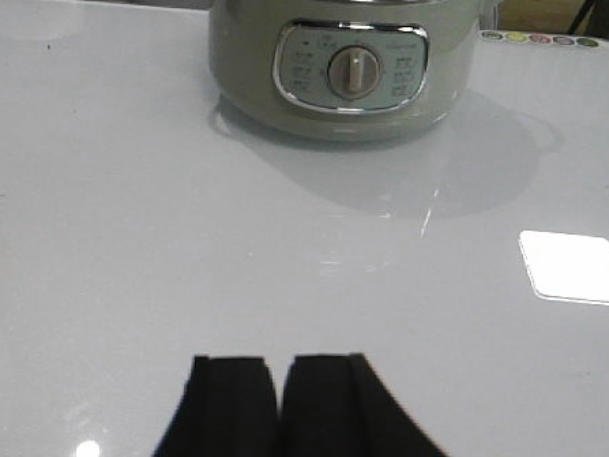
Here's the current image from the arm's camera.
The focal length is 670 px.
### Estimate the true distance between point column 395, row 435 and point column 532, row 201. Answer in cm. Roughly is fine.
50 cm

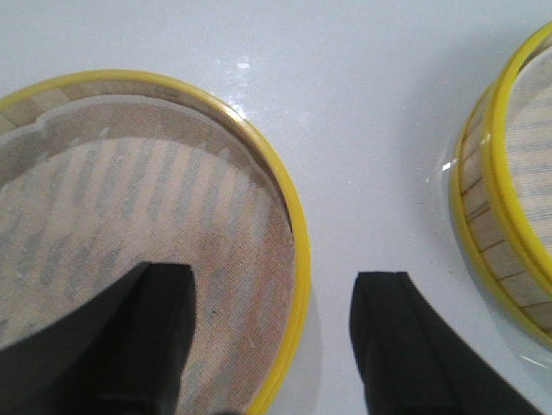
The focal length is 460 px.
### Estimate the true distance between point column 208, row 409 and point column 224, row 350. Answer in cm. Roughly is fine.
3 cm

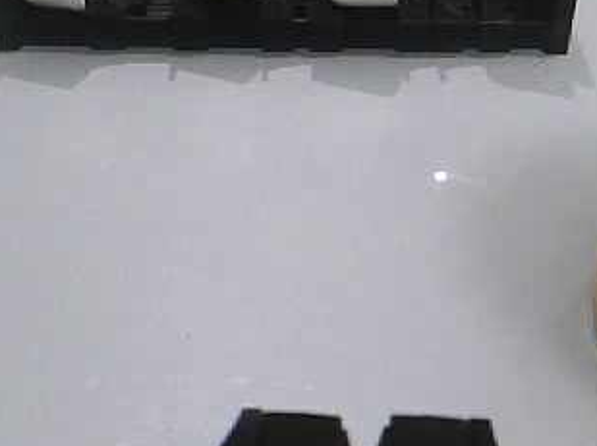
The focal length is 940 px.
### Estimate the true distance between point column 186, row 213 and point column 31, row 389. Answer in cm. Roughly is fine.
14 cm

